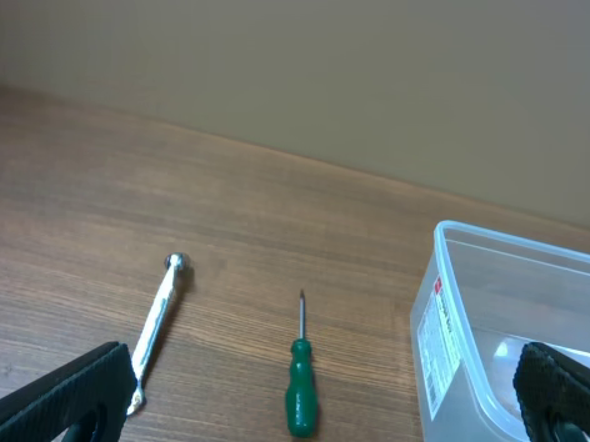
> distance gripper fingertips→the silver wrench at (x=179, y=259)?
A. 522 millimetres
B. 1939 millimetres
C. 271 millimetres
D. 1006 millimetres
C. 271 millimetres
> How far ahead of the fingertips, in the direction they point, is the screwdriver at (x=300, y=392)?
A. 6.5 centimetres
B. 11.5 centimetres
B. 11.5 centimetres
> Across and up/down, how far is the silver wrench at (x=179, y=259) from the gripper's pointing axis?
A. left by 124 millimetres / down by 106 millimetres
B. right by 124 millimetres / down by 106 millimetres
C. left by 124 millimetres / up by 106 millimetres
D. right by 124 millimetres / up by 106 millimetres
A. left by 124 millimetres / down by 106 millimetres
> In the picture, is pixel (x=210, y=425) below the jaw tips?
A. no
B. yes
B. yes
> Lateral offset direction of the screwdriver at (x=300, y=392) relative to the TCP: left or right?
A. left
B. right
A. left
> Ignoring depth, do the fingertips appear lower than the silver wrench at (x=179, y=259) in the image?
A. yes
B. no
A. yes
